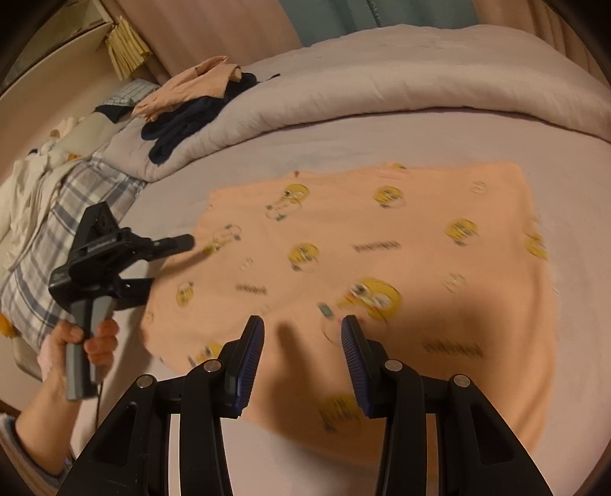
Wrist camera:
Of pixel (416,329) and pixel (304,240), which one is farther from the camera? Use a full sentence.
As for pixel (304,240) and pixel (416,329), the farther away is pixel (304,240).
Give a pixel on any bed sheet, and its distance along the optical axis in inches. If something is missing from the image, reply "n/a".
(382,145), 9.0 inches
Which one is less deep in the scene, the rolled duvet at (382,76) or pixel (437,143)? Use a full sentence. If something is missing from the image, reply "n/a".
Of the rolled duvet at (382,76) and pixel (437,143), the camera is closer to pixel (437,143).
